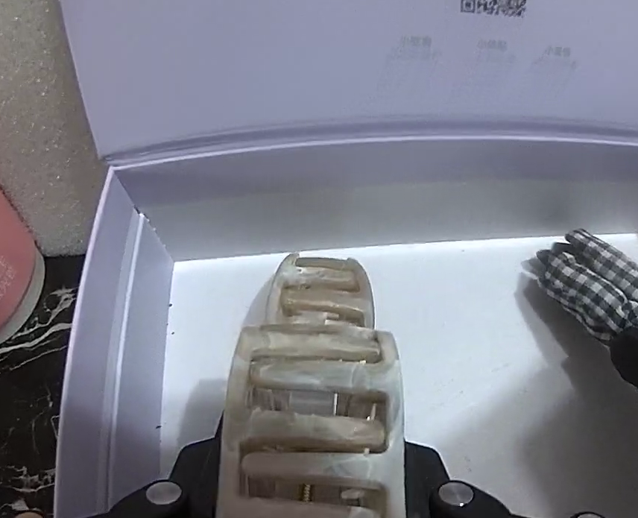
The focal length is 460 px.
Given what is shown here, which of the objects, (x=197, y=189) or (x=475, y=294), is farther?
(x=475, y=294)

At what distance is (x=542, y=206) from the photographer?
154mm

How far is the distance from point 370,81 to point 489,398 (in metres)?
0.108

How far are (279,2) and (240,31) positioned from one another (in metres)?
0.012

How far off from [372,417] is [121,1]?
112mm

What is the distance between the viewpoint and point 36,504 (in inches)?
5.10

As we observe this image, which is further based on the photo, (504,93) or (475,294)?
(475,294)

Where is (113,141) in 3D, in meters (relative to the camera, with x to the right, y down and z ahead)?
(-0.059, -0.035, 0.120)

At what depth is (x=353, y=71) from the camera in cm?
11.6

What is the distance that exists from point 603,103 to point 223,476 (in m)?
0.152

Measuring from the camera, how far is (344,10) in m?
0.104

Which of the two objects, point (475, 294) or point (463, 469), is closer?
point (463, 469)

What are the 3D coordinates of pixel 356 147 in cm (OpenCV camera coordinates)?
(1.1, -3.2, 12.9)

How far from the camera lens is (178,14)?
0.325ft

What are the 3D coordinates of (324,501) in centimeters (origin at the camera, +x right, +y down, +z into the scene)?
(0.1, 4.0, 6.8)

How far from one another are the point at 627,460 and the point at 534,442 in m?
0.044

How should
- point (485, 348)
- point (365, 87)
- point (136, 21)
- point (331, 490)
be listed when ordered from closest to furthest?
1. point (331, 490)
2. point (136, 21)
3. point (365, 87)
4. point (485, 348)

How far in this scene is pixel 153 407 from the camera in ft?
0.455

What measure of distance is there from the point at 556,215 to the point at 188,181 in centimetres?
13.2

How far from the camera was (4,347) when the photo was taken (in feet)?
0.537

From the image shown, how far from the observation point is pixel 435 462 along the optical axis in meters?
0.085

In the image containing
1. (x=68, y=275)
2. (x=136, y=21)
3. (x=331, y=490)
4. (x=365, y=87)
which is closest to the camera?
(x=331, y=490)

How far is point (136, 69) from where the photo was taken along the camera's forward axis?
0.107m
